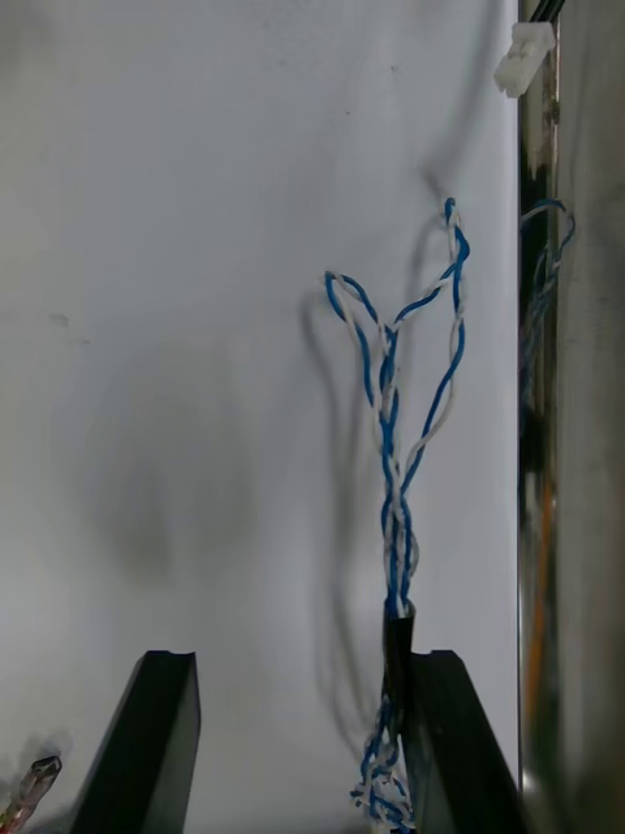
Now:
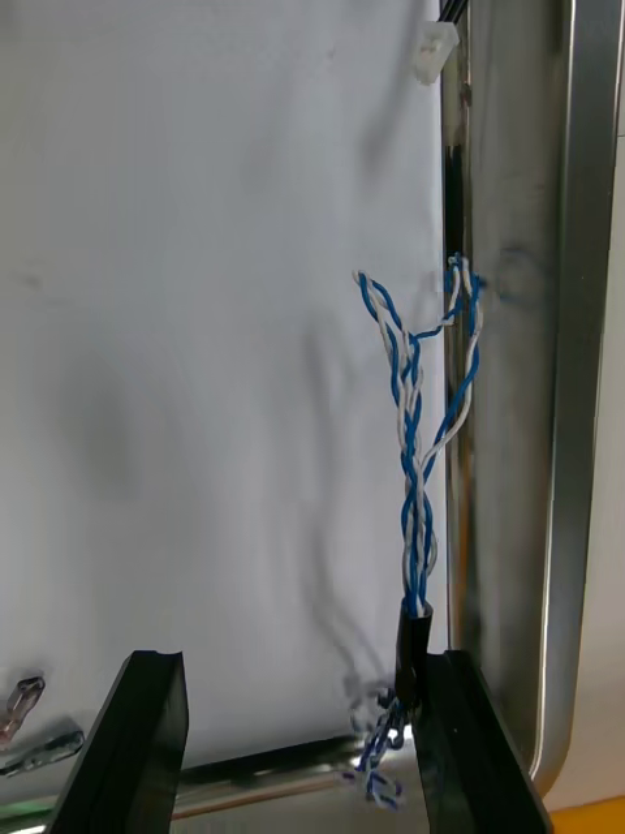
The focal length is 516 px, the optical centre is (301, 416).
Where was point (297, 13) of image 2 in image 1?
[357, 25]
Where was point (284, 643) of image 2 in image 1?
[329, 727]
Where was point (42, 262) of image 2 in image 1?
[69, 304]
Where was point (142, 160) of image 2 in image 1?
[181, 191]
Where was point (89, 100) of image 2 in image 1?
[124, 127]
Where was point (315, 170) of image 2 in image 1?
[375, 198]
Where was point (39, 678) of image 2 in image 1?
[56, 757]
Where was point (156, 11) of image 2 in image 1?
[200, 28]
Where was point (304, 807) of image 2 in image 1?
out of view
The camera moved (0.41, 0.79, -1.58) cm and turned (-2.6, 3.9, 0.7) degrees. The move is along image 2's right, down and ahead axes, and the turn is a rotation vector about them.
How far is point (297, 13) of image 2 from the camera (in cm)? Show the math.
In image 1: (357, 25)
Lens distortion: too large to triangulate
Depth ≈ 10.8 cm
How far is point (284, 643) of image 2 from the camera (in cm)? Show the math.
In image 1: (329, 727)
Lens distortion: small
Corrected for the turn = (329, 727) rotated by (2.6, -3.9, -0.7) degrees = (297, 695)
Disparity in y = 695 - 643 = 52 px
Pixels from centre = 695 - 416 = 279 px
Depth = (focal length * move down - pixels from centre * move ahead) / disparity = (516 * 0.79 - 279 * (-1.58)) / 52 = (407.64 - (-440.82)) / 52 = 848.46 / 52 = 16.3 cm
